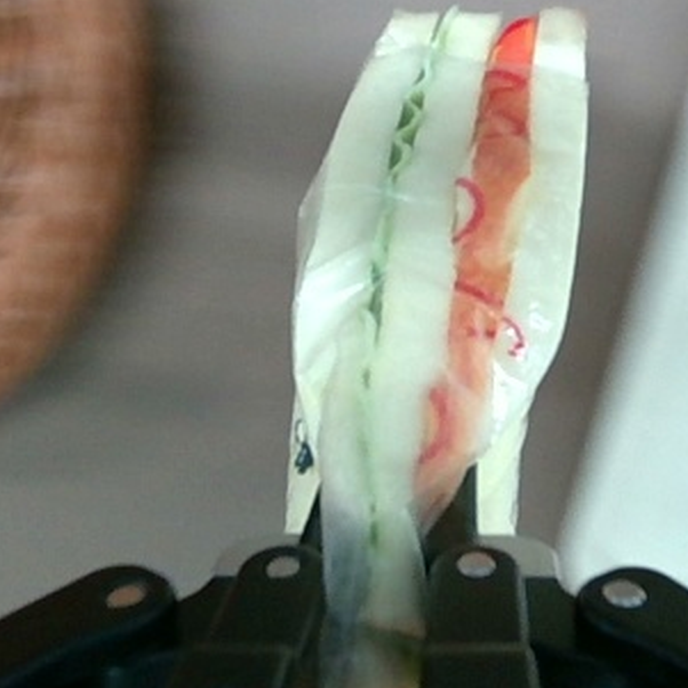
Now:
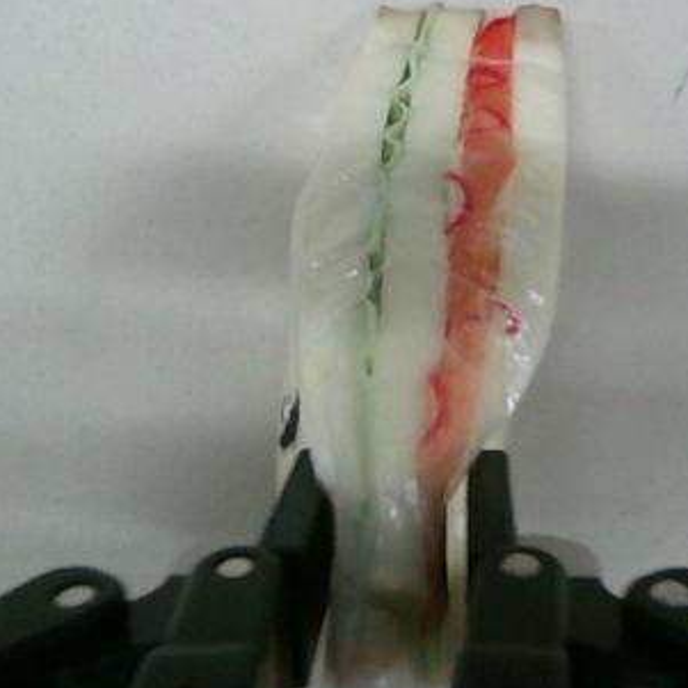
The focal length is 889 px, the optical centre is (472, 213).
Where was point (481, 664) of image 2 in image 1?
on the gripper
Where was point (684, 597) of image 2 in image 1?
on the gripper
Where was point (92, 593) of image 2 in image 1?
on the gripper
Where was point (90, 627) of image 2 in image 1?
on the gripper
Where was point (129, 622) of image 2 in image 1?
on the gripper
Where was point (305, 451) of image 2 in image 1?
on the gripper
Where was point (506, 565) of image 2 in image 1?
on the gripper
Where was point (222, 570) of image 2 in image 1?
on the gripper
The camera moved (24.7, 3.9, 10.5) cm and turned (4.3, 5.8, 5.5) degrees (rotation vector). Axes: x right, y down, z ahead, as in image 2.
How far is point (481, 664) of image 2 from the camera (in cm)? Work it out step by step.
In image 1: it moves with the camera, so can't triangulate
Depth by eye: about 9.1 cm
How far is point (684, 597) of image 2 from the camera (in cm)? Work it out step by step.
In image 1: it moves with the camera, so can't triangulate
Depth by eye: about 10.7 cm
